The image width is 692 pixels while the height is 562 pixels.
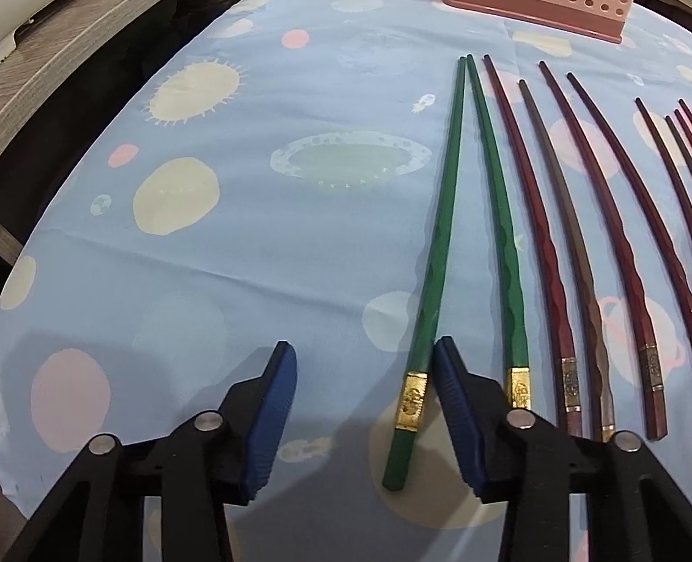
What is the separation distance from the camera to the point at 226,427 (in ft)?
0.253

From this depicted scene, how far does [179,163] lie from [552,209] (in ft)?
0.607

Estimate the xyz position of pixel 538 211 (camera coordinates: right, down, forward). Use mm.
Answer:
(84, -29, 147)

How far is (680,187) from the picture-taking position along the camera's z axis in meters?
0.150

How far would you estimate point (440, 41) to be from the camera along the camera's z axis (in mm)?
217

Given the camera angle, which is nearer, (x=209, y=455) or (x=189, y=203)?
(x=209, y=455)

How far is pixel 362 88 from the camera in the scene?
19.3 cm

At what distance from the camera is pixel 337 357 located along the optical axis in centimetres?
12.8

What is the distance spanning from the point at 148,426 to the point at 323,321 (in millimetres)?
78

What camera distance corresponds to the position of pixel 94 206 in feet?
0.545

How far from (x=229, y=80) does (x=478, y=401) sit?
0.223 metres

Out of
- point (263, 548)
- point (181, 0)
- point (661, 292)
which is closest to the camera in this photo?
point (263, 548)

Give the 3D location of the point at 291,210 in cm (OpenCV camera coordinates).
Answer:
(-2.3, -3.0, 15.7)

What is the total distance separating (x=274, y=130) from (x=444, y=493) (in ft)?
0.585

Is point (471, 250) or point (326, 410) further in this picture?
point (471, 250)

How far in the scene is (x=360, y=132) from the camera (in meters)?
0.176

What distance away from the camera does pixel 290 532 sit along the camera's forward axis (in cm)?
10.2

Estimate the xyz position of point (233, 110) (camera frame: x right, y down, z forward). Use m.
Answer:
(-0.065, -0.096, 0.191)

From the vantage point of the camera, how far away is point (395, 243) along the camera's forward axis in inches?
5.79

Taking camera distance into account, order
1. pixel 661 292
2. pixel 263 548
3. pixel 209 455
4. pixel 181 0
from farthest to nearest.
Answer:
pixel 181 0, pixel 661 292, pixel 263 548, pixel 209 455

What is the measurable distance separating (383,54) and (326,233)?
0.470 ft

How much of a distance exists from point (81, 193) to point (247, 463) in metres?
0.186
